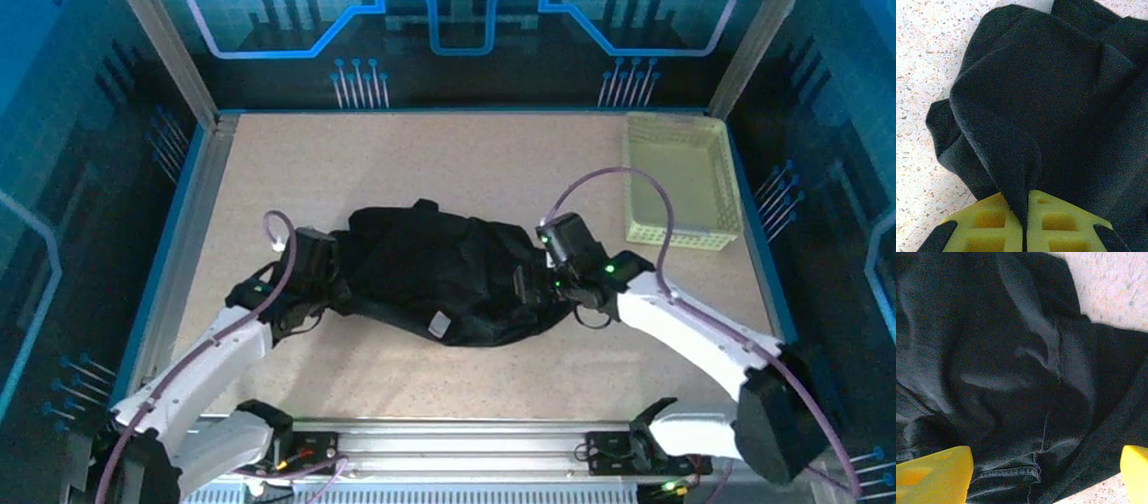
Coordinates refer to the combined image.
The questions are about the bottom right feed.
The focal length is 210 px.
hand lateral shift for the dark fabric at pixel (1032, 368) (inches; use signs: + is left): 0.5
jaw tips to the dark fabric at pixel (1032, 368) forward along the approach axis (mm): 109
